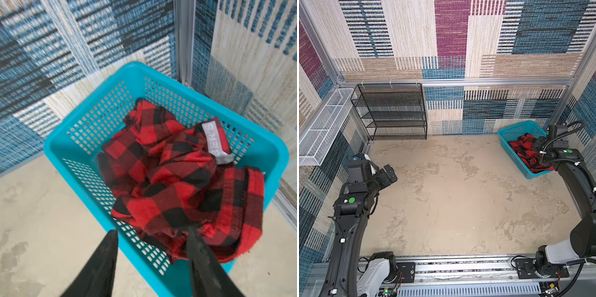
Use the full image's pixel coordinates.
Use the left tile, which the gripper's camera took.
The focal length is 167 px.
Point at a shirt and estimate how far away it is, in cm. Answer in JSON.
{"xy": [174, 185], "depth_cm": 23.5}
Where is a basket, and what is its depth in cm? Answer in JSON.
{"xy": [136, 68], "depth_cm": 37.0}
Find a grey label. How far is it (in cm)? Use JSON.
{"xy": [215, 138], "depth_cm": 30.9}
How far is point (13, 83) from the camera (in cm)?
32.7
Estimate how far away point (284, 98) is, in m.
0.252
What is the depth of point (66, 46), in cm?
32.1
